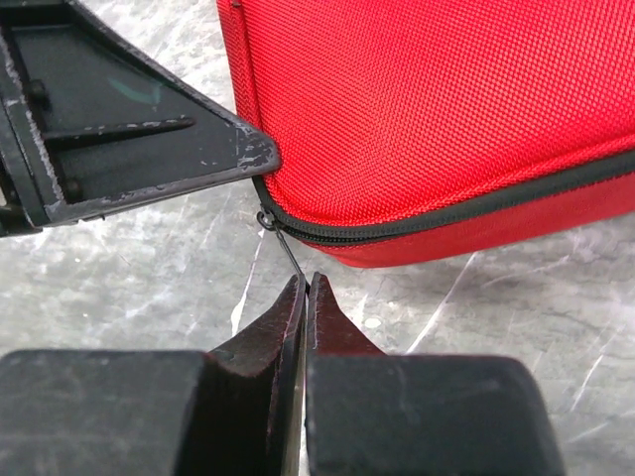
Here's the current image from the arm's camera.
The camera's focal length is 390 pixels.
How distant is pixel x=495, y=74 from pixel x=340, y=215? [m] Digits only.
0.071
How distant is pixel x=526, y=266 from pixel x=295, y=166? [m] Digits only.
0.137
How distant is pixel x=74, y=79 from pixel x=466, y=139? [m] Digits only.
0.130
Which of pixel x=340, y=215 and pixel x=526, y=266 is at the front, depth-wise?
pixel x=340, y=215
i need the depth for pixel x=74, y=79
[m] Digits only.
0.124
